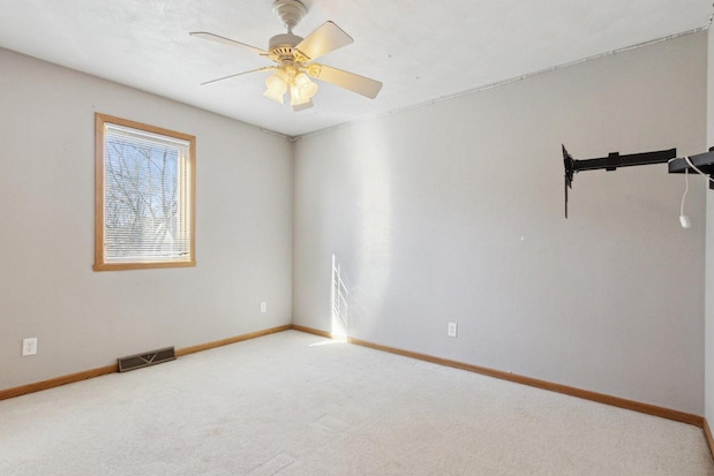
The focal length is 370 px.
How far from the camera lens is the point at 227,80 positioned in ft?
10.1

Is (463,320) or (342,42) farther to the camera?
(463,320)

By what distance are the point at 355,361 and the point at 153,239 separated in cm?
226

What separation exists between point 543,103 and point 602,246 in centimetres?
118

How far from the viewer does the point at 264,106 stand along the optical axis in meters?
3.70

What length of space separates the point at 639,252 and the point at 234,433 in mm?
2856

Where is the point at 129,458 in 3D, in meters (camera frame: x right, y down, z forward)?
(-1.19, 1.15, 1.91)

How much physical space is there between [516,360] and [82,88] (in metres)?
4.19

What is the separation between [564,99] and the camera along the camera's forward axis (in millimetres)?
2782

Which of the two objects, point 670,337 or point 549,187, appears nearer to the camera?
point 670,337

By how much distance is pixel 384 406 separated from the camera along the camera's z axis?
254cm

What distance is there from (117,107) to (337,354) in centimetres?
304

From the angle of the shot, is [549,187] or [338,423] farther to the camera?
[549,187]

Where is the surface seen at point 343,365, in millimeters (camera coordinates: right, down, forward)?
(-125, 1174, 3356)

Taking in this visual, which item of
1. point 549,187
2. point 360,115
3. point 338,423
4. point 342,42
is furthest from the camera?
point 360,115

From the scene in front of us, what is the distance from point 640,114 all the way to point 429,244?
184 cm

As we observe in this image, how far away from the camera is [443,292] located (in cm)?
342

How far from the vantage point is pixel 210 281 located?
154 inches

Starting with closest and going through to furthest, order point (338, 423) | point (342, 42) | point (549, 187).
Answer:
point (342, 42) → point (338, 423) → point (549, 187)

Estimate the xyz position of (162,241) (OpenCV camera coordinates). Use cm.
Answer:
(-189, 3, 356)

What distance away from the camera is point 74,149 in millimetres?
2966

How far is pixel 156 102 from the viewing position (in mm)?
3479

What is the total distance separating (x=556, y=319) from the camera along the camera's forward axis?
9.16ft
